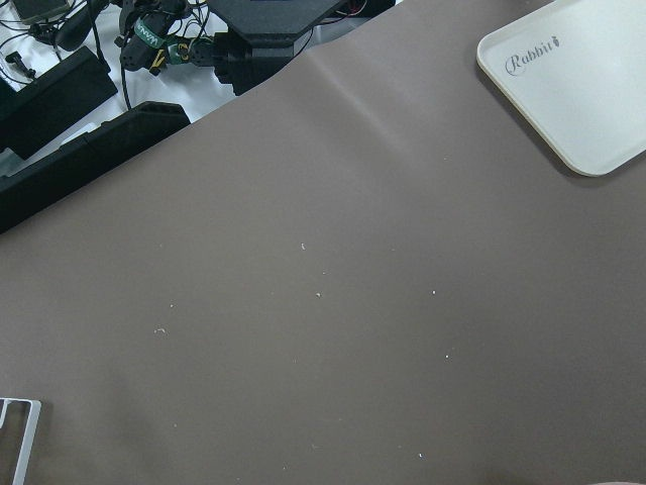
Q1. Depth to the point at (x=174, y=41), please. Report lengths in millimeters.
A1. 670 millimeters.

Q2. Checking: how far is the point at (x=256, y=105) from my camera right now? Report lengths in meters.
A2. 0.56 meters.

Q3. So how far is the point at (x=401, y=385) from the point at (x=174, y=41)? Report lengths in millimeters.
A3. 558 millimeters.

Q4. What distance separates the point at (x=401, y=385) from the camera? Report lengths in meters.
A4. 0.45 meters.

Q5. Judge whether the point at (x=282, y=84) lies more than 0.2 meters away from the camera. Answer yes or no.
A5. Yes.

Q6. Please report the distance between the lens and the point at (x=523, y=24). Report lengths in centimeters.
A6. 59 centimeters.

